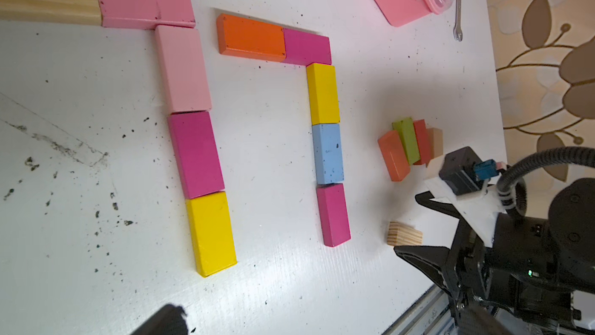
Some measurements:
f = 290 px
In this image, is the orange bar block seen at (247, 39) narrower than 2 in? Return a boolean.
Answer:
True
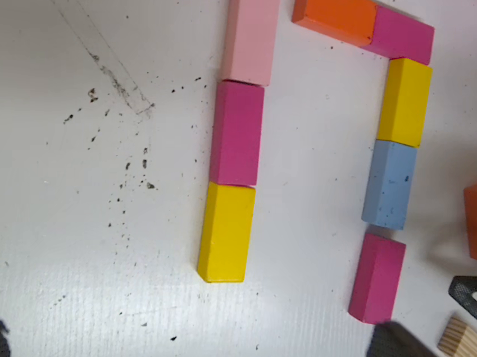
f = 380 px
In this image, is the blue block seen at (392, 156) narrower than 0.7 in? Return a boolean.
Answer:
False
